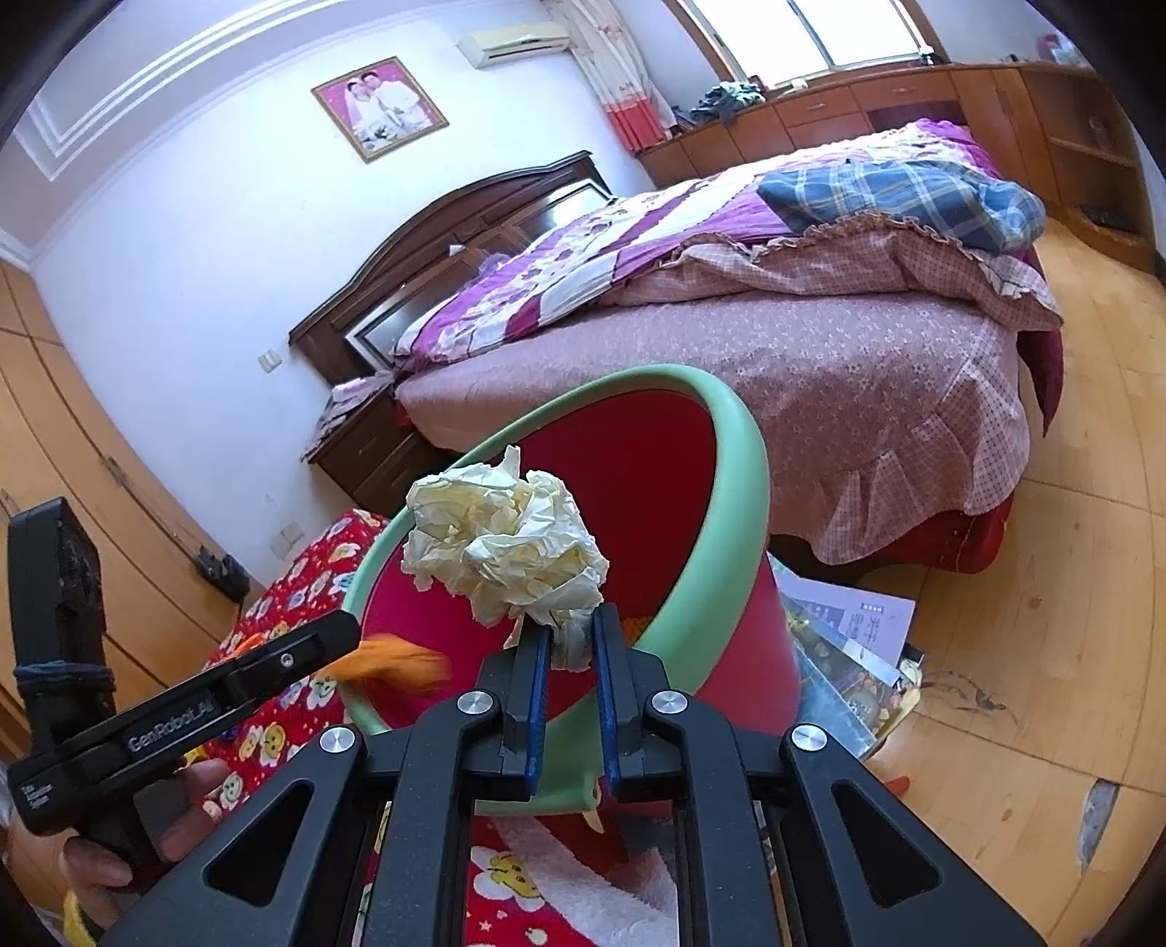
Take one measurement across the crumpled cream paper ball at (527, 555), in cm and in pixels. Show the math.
Physical size ≈ 5.7 cm
Opposite edges: (415, 486), (602, 602)
Apparent size = sqrt((602 - 415)^2 + (602 - 486)^2) = 220 px
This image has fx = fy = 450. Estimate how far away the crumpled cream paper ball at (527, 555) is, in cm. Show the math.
Distance from the camera = focal length * physical size / apparent size = 450 * 5.7 / 220 = 11.7 cm
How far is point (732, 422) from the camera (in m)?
0.160
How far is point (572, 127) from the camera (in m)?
2.230
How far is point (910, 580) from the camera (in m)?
0.543
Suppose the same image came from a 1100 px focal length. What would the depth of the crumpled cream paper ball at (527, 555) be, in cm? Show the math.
Distance from the camera = focal length * physical size / apparent size = 1100 * 5.7 / 220 = 28.5 cm
